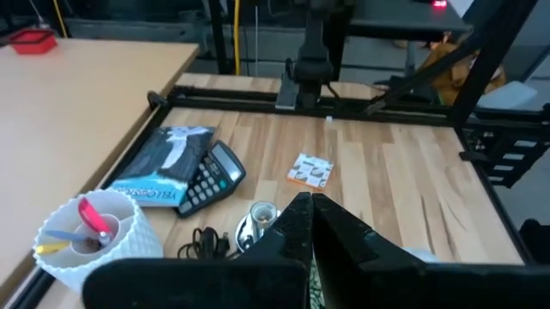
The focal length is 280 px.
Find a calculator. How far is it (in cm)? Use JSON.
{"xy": [220, 172], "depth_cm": 52.3}
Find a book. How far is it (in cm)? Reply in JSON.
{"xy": [155, 177], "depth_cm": 51.9}
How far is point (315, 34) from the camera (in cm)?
57.4
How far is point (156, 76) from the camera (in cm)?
85.1
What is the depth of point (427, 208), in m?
0.50
